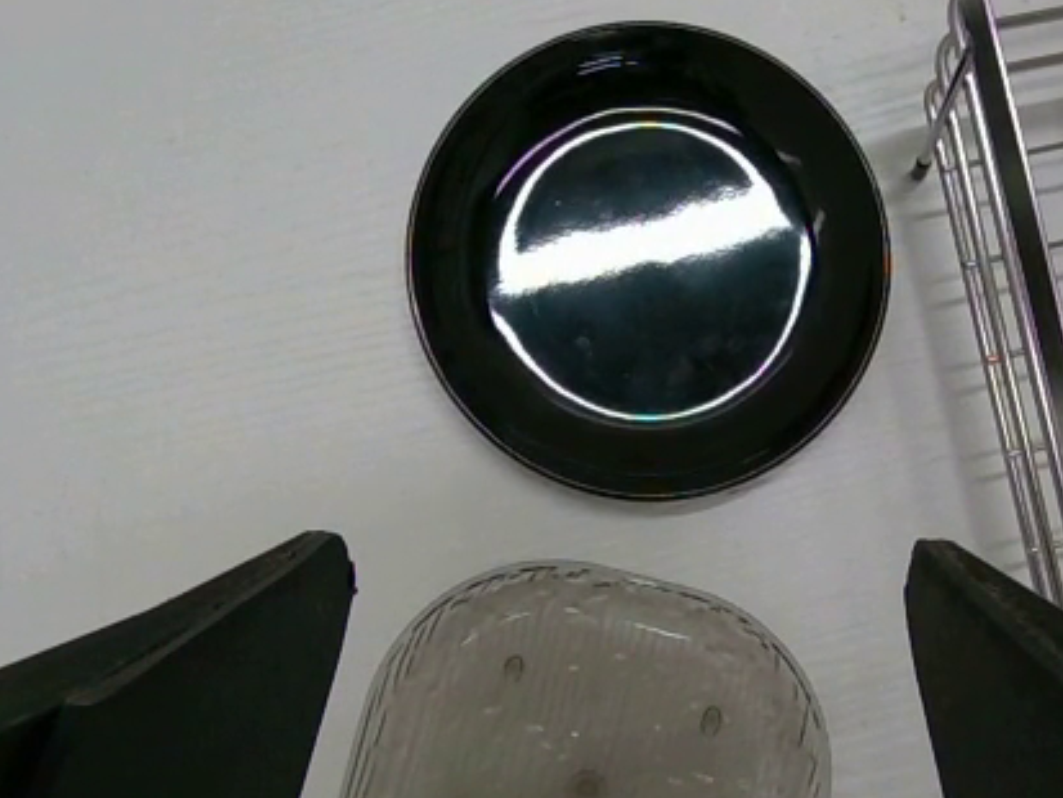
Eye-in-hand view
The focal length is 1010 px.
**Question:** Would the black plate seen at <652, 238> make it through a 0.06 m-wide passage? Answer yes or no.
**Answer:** No.

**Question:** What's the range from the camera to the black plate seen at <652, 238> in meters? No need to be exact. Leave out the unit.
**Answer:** 0.32

